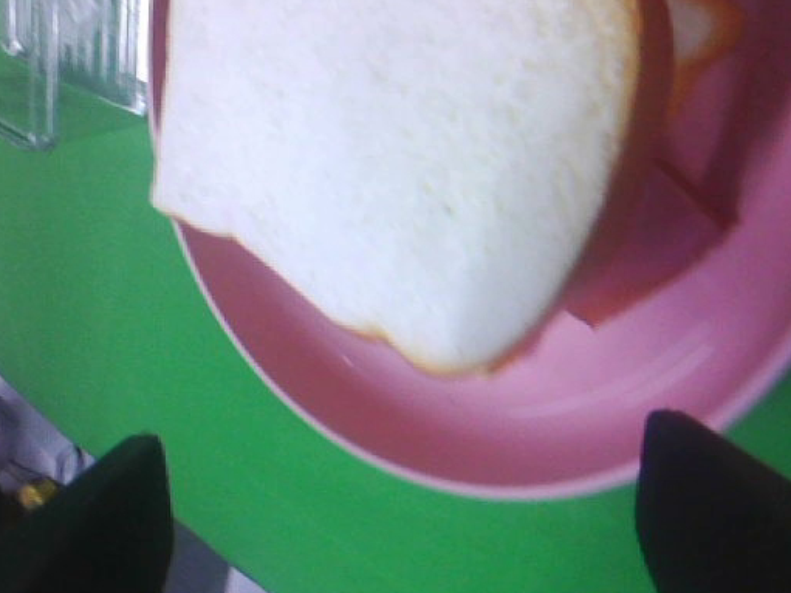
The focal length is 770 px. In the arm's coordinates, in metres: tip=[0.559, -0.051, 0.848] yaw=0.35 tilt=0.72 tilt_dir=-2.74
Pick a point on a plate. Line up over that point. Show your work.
Plate: at (776, 135)
Going straight down, the gripper lands at: (634, 299)
Gap right in the image ~ 0.020 m
Gap up in the image ~ 0.041 m
Image right, in the arm's axes = (cos(yaw), sin(yaw)) = (cos(0.35), sin(0.35)) = (0.939, 0.343)
Image up, in the arm's axes = (-sin(yaw), cos(yaw)) = (-0.343, 0.939)
Move = gap right * image right + gap up * image up = 0.020 * (0.939, 0.343) + 0.041 * (-0.343, 0.939) = (0.005, 0.045) m
Goal = tip + move = (0.559, -0.051) + (0.005, 0.045) = (0.564, -0.006) m
Length of the move = sqrt(0.005**2 + 0.045**2) = 0.045 m
Lined up to begin with (within 0.02 m)? 0.045 >= 0.02, so no
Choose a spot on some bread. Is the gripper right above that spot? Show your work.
Bread: at (414, 119)
Going straight down, the gripper lands at: (634, 299)
Gap right in the image ~ -0.037 m
Gap up in the image ~ 0.043 m
Image right, in the arm's axes = (cos(yaw), sin(yaw)) = (cos(0.35), sin(0.35)) = (0.939, 0.343)
Image up, in the arm's axes = (-sin(yaw), cos(yaw)) = (-0.343, 0.939)
Move = gap right * image right + gap up * image up = -0.037 * (0.939, 0.343) + 0.043 * (-0.343, 0.939) = (-0.049, 0.028) m
Goal = tip + move = (0.559, -0.051) + (-0.049, 0.028) = (0.510, -0.023) m
Length of the move = sqrt((-0.049)**2 + 0.028**2) = 0.056 m
Lined up (within 0.02 m)? 0.056 >= 0.02, so no
